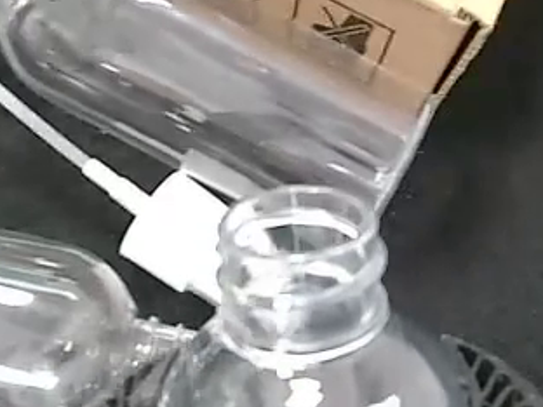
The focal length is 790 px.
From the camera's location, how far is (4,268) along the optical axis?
172mm

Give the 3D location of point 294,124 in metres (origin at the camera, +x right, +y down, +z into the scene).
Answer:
(0.005, -0.017, 0.170)

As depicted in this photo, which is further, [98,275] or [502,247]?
[502,247]

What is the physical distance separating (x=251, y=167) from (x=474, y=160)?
6.7 cm

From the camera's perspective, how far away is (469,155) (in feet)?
0.682

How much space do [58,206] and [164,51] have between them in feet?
0.152

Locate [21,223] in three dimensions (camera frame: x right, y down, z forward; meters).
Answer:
(-0.058, 0.005, 0.189)

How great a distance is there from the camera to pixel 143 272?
0.187 m

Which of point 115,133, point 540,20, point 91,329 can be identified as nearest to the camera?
point 91,329

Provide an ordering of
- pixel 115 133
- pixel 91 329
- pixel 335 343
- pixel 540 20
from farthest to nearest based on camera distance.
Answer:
pixel 540 20
pixel 115 133
pixel 91 329
pixel 335 343

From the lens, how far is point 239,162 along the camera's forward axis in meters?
0.174

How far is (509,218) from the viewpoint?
0.663ft

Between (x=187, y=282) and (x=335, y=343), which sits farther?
(x=187, y=282)

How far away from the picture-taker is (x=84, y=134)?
20.0 centimetres

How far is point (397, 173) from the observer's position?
16.9 cm

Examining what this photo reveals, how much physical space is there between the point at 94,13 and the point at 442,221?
0.096m

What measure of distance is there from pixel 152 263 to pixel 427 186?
74 mm

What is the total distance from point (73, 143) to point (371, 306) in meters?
0.114

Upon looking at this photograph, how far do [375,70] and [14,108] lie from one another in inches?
3.43

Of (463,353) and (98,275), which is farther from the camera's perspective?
(98,275)

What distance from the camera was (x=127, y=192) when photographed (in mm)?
181

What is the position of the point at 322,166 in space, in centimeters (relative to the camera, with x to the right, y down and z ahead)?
(1.1, -0.8, 16.9)

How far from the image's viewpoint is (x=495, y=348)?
0.188 m
